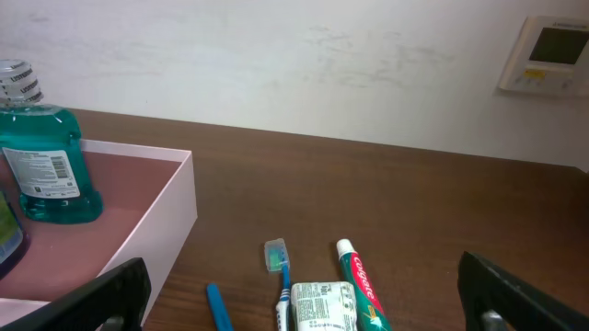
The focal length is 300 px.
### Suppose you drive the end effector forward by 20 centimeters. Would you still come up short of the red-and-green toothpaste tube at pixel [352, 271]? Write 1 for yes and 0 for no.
0

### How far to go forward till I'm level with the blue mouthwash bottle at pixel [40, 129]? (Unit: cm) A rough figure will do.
19

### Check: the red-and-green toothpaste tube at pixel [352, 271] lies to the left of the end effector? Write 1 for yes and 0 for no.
0

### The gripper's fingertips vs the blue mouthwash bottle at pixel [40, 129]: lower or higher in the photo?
lower

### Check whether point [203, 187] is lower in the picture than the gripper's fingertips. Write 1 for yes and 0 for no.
0

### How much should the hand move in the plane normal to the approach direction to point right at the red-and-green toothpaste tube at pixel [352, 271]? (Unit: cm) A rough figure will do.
right: 6 and down: 15

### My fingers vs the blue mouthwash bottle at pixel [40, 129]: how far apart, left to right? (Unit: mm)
left: 236

